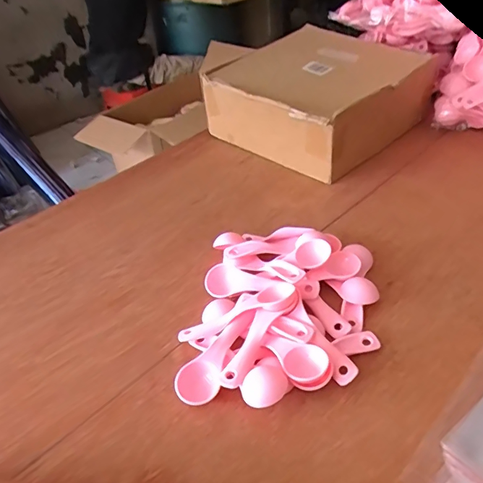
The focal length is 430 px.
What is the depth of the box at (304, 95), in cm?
68.0
